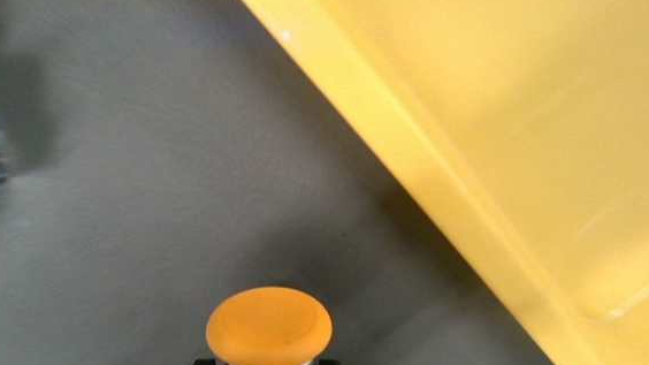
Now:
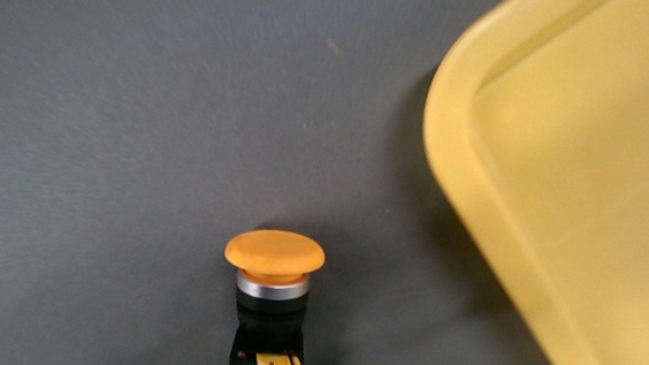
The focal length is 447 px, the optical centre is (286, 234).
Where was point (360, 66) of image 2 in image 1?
out of view
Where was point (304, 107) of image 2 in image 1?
out of view
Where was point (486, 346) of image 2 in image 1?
[241, 80]
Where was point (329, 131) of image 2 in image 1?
out of view
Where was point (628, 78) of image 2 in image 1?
out of view
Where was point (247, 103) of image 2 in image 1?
out of view
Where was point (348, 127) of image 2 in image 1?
out of view
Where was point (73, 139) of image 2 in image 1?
out of view
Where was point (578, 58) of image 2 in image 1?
out of view
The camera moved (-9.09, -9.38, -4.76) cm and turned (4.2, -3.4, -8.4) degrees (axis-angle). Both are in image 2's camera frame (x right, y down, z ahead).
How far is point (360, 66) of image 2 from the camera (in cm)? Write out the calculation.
Match in image 1: out of view, so can't triangulate
Estimated depth ≈ 17.0 cm
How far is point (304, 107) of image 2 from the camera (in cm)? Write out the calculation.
Match in image 1: out of view, so can't triangulate
Estimated depth ≈ 17.5 cm
